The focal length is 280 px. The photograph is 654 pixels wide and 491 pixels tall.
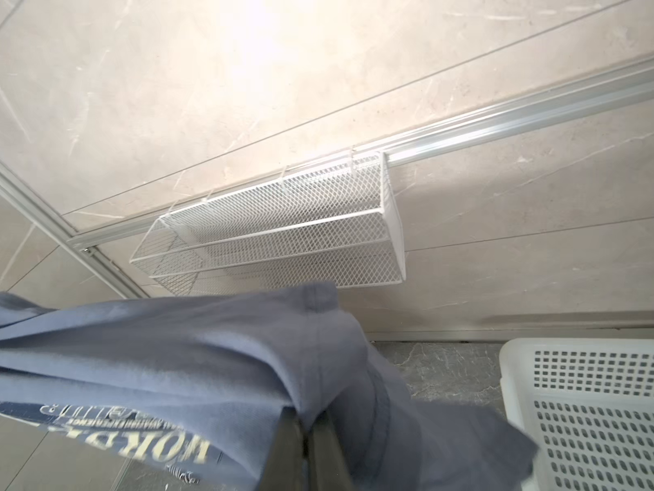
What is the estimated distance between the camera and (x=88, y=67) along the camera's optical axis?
373 mm

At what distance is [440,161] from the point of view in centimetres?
37.3

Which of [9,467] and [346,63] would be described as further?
[9,467]

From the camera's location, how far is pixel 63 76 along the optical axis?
15.32 inches

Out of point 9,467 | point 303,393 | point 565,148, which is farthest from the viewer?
point 9,467

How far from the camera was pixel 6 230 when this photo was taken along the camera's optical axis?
21.88 inches

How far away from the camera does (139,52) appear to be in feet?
1.13

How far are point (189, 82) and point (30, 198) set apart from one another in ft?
1.76

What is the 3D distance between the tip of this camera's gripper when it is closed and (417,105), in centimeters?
32.5

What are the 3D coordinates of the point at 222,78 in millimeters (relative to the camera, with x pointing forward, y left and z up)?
(346, 136, 201)

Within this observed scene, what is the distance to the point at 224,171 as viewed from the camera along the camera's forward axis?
43.9cm

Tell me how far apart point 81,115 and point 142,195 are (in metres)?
0.14

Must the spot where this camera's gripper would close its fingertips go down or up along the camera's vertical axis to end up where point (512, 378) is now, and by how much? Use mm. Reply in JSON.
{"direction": "down", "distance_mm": 133}

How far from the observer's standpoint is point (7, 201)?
56.0 centimetres

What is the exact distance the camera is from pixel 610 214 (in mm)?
374

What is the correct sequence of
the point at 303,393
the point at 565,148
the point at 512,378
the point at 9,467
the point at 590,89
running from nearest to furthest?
the point at 303,393, the point at 590,89, the point at 565,148, the point at 512,378, the point at 9,467

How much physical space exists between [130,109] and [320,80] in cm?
30.0

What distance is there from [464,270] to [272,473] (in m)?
0.49

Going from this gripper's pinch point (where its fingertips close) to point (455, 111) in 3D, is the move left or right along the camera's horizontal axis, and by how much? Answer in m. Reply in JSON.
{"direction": "right", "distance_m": 0.152}

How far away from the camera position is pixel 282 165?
41.2cm

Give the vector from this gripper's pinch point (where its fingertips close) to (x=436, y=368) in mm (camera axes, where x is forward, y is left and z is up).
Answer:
(467, -222, -178)

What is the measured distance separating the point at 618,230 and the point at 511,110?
0.24 meters

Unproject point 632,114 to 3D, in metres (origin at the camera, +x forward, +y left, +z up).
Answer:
(0.303, -0.315, 0.127)

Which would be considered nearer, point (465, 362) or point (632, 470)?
point (632, 470)

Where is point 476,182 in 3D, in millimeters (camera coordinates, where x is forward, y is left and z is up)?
(382, -200, 79)

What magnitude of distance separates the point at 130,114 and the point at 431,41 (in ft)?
1.40

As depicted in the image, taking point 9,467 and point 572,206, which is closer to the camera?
point 572,206
